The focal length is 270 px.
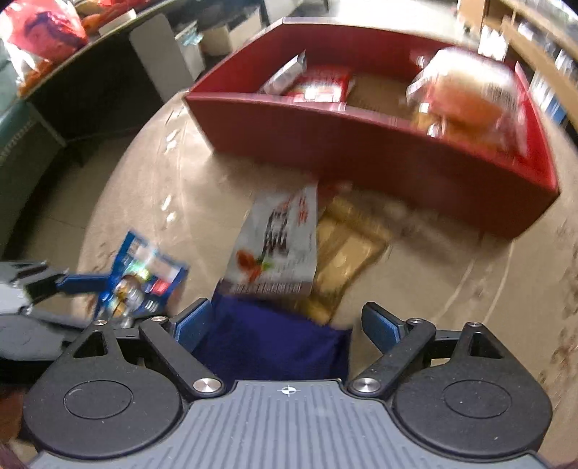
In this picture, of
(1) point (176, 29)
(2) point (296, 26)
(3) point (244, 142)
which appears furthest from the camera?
(1) point (176, 29)

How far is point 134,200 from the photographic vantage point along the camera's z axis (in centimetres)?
22.5

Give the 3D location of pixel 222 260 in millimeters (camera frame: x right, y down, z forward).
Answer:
(-45, 10, 180)

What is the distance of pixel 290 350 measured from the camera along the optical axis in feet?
0.450

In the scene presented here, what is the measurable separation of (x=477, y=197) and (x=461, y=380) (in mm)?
117

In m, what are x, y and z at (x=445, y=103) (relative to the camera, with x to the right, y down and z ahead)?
(0.103, -0.093, 0.139)

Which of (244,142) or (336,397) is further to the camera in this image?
(244,142)

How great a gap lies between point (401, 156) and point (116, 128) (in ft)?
2.189

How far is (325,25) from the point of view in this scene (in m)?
0.209

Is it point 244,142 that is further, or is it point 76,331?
point 244,142

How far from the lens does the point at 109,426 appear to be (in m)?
0.036

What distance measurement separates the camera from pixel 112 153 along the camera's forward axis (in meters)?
0.707

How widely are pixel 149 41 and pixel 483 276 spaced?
0.561m

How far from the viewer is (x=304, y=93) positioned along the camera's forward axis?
0.629 feet

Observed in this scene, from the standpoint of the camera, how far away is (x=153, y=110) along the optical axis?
1.469 ft

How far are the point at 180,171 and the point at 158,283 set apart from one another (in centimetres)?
10.8

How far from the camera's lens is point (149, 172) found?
0.776ft

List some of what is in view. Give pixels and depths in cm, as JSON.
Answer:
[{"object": "purple pouch", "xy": [275, 339], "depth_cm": 14.1}]
